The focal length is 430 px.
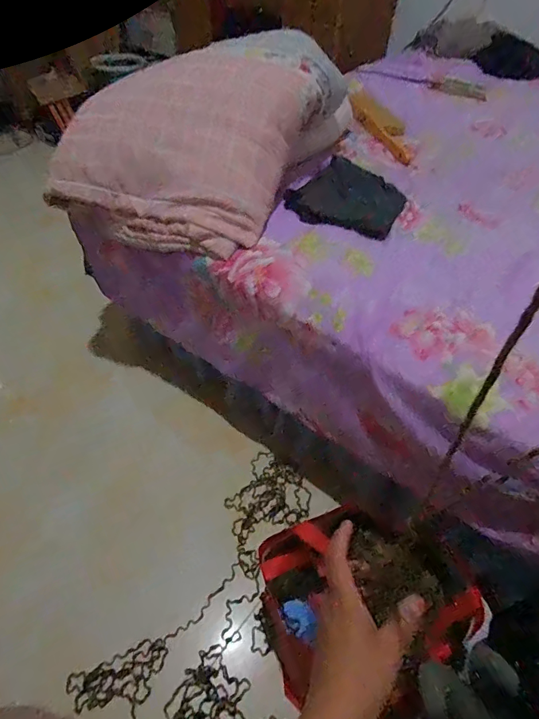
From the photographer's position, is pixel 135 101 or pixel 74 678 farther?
pixel 135 101

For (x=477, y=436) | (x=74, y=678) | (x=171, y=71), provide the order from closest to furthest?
(x=477, y=436), (x=74, y=678), (x=171, y=71)

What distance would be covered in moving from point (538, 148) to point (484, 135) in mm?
137

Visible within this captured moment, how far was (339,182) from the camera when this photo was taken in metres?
0.778

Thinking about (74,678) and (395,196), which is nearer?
(74,678)

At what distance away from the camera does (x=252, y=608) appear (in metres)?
0.720

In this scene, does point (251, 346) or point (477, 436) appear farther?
point (251, 346)

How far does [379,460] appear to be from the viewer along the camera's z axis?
2.254 ft

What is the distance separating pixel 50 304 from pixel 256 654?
1118 millimetres

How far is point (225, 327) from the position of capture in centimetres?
80.0

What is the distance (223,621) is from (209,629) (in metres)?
0.026

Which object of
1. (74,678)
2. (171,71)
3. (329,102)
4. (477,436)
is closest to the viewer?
(477,436)

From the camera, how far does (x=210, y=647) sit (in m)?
0.681

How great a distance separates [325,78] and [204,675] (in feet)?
3.378

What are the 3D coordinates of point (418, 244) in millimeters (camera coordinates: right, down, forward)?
(255, -197, 729)

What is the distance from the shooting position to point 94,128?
759mm

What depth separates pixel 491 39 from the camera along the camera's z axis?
141.1 cm

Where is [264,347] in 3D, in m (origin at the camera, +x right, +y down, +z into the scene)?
(-0.009, -0.021, 0.753)

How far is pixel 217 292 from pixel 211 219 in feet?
0.408

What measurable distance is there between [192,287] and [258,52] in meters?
0.423

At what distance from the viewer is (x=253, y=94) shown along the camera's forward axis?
71.1 centimetres

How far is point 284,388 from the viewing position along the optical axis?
77.4 cm

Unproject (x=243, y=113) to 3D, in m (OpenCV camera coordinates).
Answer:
(-0.044, -0.412, 0.711)
